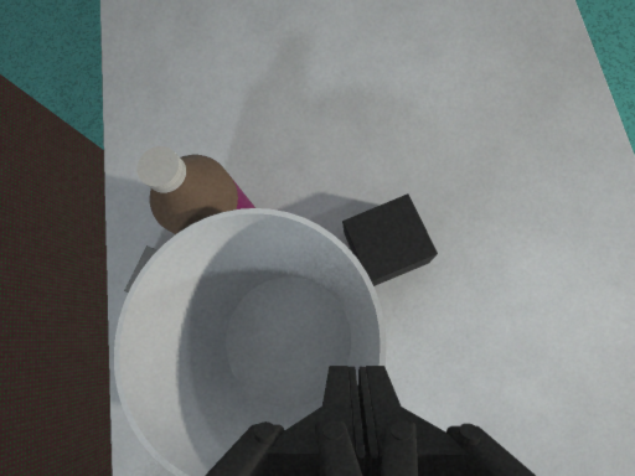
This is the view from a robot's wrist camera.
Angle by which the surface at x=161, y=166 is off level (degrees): 0
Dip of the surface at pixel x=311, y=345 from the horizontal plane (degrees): 0
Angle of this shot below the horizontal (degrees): 75
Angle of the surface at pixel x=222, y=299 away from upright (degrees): 13
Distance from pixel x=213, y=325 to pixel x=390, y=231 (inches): 8
